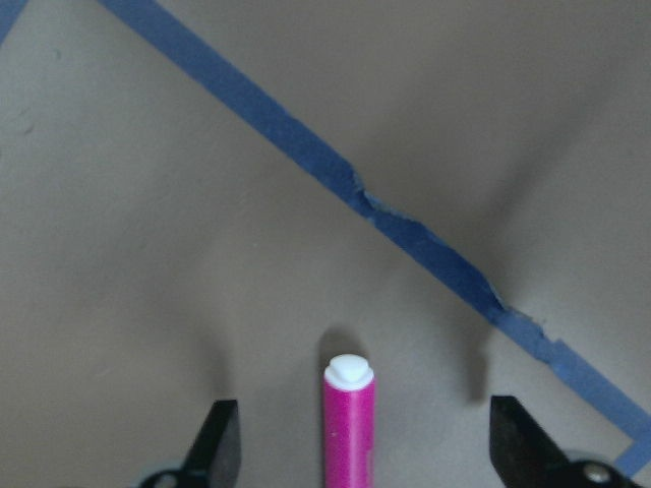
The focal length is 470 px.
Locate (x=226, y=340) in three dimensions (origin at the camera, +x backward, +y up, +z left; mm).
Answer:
(-152, -31, 33)

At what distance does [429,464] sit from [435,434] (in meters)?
0.012

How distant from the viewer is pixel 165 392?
15.7cm

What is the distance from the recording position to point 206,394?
157 millimetres

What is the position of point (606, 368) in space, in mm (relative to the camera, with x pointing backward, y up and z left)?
(-153, -40, -91)

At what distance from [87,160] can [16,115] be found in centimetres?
2.3

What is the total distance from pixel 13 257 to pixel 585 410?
19.1cm

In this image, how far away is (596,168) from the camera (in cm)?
13.8

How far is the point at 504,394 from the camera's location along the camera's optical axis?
156mm

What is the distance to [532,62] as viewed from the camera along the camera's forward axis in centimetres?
13.1

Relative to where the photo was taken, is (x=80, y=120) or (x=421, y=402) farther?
(x=421, y=402)

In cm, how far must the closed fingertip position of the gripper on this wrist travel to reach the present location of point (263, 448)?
3.6

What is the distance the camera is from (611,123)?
0.135 meters

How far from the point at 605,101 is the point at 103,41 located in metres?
0.142

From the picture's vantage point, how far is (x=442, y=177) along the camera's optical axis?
139mm

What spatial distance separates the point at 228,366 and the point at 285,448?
0.036 metres

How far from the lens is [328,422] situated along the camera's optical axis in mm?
155

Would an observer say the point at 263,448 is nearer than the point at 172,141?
No

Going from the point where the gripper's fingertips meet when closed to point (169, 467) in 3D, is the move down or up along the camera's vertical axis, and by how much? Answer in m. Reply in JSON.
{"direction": "down", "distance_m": 0.020}

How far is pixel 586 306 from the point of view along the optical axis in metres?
0.148

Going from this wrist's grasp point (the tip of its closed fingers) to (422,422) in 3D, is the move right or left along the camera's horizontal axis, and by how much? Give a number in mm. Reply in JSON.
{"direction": "right", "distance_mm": 20}

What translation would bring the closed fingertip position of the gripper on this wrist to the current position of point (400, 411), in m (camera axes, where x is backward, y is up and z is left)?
(0.002, 0.002, -0.012)

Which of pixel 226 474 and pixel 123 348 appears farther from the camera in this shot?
pixel 123 348

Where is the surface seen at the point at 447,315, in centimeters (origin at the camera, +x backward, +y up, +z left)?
(-15.0, -2.3, -3.8)
